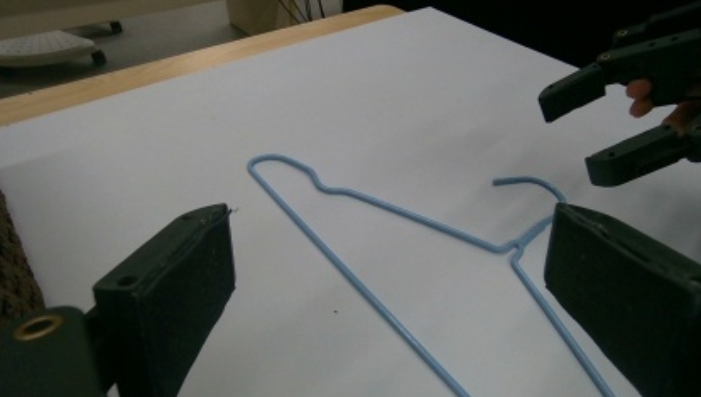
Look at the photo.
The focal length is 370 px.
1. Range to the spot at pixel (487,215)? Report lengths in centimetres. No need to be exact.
29cm
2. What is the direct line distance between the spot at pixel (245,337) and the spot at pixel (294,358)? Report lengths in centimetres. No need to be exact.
3cm
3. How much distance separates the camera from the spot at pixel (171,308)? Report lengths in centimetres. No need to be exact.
7cm
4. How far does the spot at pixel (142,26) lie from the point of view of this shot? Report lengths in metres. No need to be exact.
1.78m
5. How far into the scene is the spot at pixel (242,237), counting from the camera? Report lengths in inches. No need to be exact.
10in
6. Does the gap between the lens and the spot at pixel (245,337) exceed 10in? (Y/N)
N
